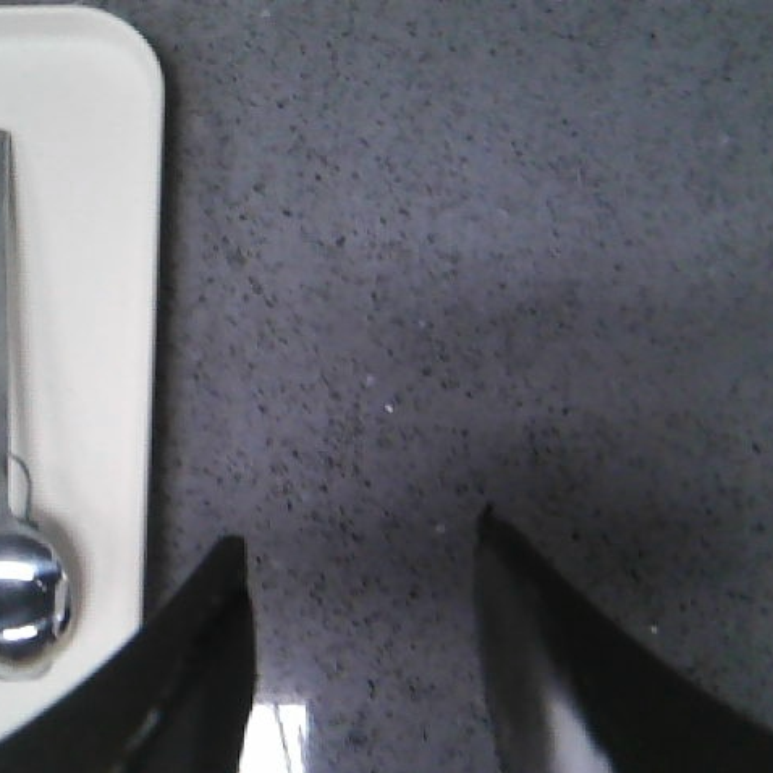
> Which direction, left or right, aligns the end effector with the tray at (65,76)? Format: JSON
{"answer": "left"}
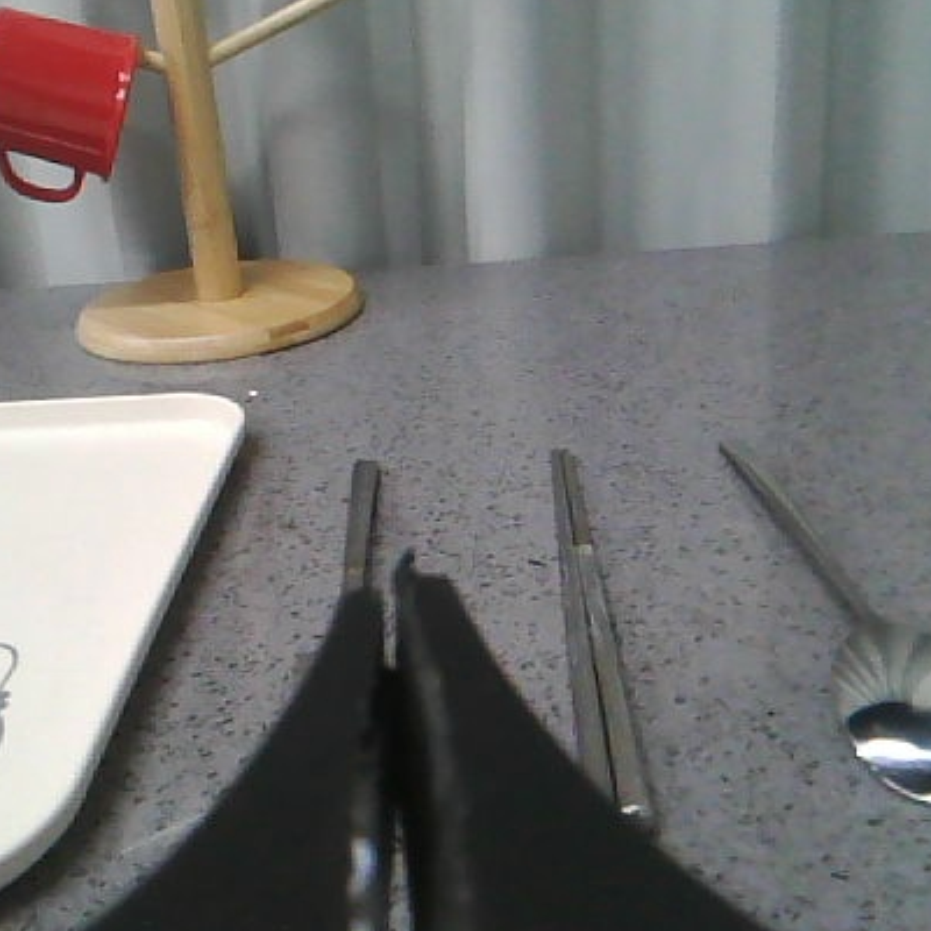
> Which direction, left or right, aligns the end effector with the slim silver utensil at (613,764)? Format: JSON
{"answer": "right"}
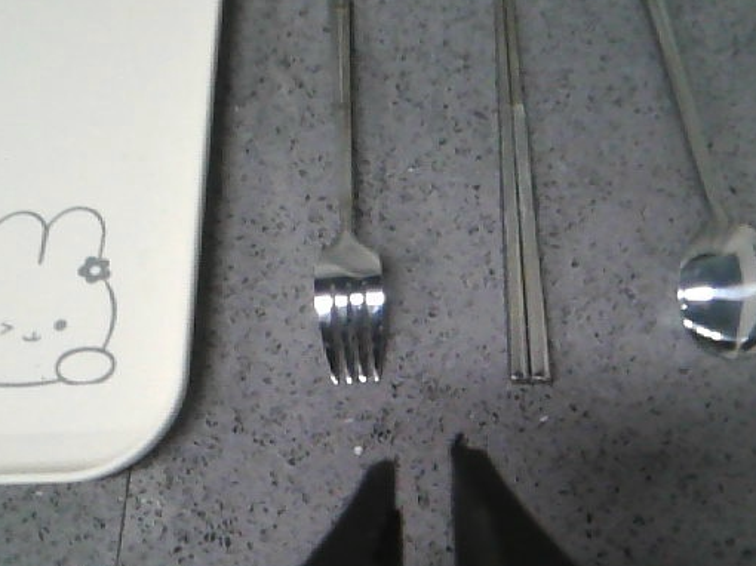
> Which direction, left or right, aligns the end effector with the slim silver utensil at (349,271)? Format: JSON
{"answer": "left"}
